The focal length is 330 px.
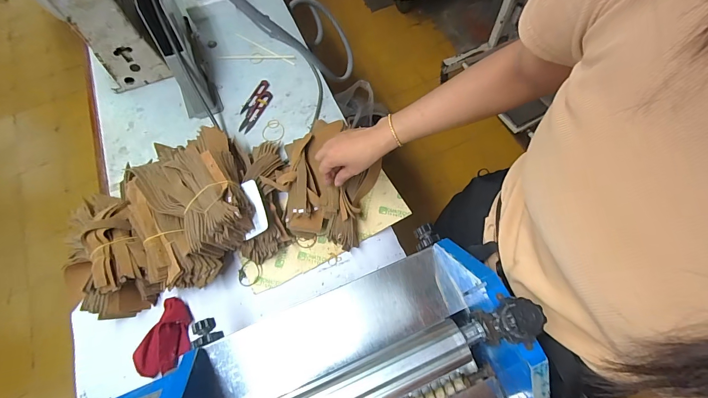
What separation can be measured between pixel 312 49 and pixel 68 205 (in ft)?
4.395

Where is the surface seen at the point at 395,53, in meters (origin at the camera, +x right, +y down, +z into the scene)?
(0.216, -0.763, 1.746)

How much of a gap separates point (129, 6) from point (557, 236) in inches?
32.85

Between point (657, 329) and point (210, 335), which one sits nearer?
point (657, 329)

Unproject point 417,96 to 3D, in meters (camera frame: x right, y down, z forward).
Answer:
(0.328, -0.527, 1.708)

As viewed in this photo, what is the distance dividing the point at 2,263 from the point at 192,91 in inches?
57.52

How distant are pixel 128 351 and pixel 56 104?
1.761m

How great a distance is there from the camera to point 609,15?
0.679ft

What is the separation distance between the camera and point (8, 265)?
1.424 metres

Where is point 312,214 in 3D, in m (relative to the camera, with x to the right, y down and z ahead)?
(-0.072, 0.027, 0.579)

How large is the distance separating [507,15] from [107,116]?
1576mm

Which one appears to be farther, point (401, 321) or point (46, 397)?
point (46, 397)

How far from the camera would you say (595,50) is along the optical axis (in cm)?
22.2

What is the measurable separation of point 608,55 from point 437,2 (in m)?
1.923

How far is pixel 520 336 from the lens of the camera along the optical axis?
308mm

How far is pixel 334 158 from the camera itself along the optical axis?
507mm

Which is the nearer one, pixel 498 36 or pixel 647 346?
pixel 647 346

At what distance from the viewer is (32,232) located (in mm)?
1468

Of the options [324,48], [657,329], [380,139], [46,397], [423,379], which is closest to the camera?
[657,329]

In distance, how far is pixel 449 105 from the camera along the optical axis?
1.448 ft

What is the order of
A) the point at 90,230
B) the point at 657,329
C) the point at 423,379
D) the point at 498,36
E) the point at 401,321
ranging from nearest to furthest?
the point at 657,329, the point at 423,379, the point at 401,321, the point at 90,230, the point at 498,36

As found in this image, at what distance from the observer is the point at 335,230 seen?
0.575 metres

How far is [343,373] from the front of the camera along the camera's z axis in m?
0.377
